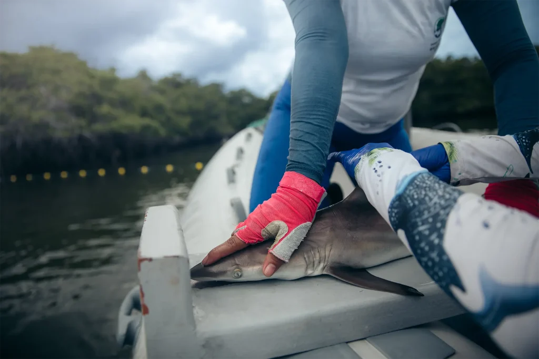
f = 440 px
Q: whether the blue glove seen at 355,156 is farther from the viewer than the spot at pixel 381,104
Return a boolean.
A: false
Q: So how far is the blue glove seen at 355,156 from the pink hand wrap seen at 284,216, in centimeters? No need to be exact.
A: 13 centimeters
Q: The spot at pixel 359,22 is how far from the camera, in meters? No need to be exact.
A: 0.77 meters
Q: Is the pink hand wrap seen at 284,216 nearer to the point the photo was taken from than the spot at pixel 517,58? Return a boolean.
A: true
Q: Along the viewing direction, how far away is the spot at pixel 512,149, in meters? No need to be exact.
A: 0.63 meters
